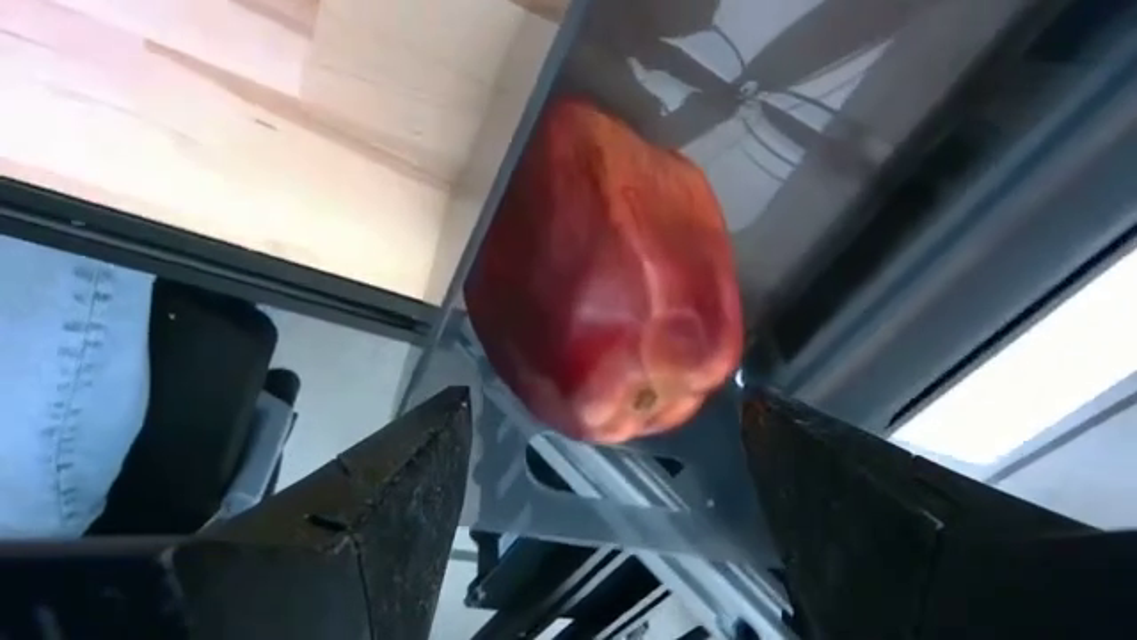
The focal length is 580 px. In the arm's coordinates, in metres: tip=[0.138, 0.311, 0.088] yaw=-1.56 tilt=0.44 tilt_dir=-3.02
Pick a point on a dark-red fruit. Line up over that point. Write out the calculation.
Dark-red fruit: pixel (613, 274)
Spot straight below the gripper: (611, 329)
Offset right in the picture ≈ 0.000 m
Offset up in the picture ≈ 0.009 m
Picture right, in the arm's axes = (cos(yaw), sin(yaw)) = (cos(-1.56), sin(-1.56)) = (0.011, -1.000)
Picture up, in the arm's axes = (-sin(yaw), cos(yaw)) = (1.000, 0.011)
Move = offset right · picture right + offset up · picture up = 0.000 · (0.011, -1.000) + 0.009 · (1.000, 0.011) = (0.009, 0.000) m
New position = tip + move = (0.138, 0.311) + (0.009, 0.000) = (0.147, 0.311) m
Length of the move = √(0.009² + 0.000²) = 0.009 m
Lined up before the move (within 0.02 m)? 0.009 < 0.02, so yes
